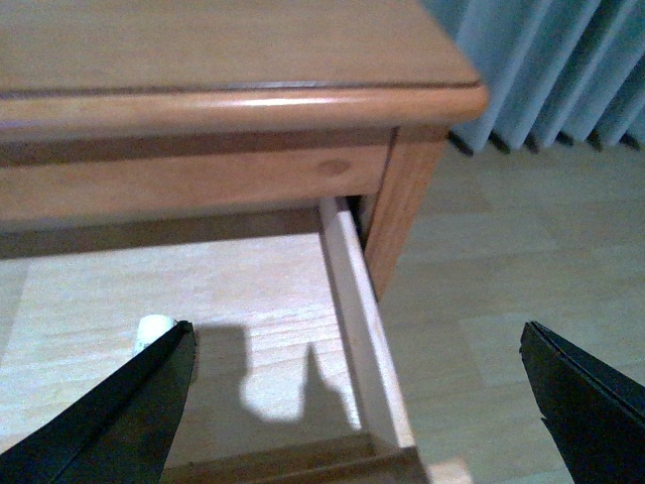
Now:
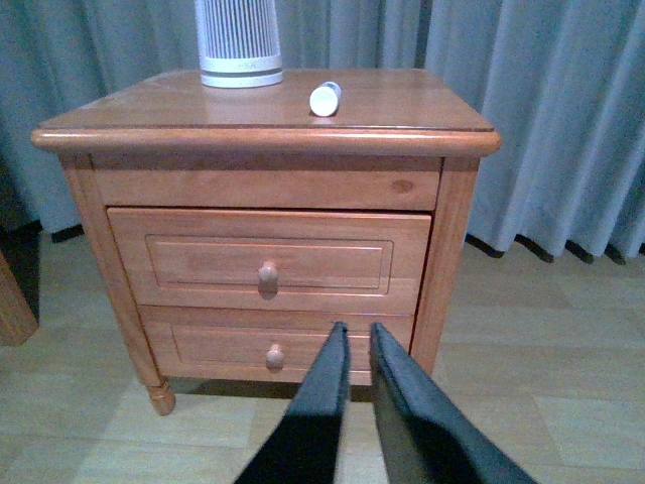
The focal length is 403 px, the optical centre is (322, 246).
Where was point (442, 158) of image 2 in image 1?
[395, 129]
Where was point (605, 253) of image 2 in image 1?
[524, 143]
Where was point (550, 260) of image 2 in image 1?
[471, 153]
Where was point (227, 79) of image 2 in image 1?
out of view
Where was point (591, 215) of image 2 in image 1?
[516, 103]
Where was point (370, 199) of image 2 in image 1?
[284, 187]
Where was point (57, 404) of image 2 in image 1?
out of view
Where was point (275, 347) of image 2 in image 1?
hidden
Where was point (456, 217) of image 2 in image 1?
[407, 198]
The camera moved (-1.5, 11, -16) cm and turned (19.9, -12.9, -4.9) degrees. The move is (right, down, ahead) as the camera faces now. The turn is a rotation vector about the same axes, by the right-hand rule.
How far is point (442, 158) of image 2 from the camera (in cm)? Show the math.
In image 1: (395, 129)
Lens distortion: small
Corrected for the turn = (395, 129) rotated by (-19.9, 12.9, 4.9) degrees = (495, 280)
Disparity in y = 280 - 158 = 122 px
Pixels from centre = 280 - 246 = 34 px
Depth = (focal length * move down - pixels from centre * move ahead) / disparity = (403 * 11 - 34 * (-16)) / 122 = (4433 - (-544)) / 122 = 4977 / 122 = 40.8 cm
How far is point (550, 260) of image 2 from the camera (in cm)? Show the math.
In image 1: (471, 153)
Lens distortion: small
Corrected for the turn = (471, 153) rotated by (-19.9, 12.9, 4.9) degrees = (585, 311)
Disparity in y = 311 - 260 = 51 px
Pixels from centre = 311 - 246 = 65 px
Depth = (focal length * move down - pixels from centre * move ahead) / disparity = (403 * 11 - 65 * (-16)) / 51 = (4433 - (-1040)) / 51 = 5473 / 51 = 107.3 cm
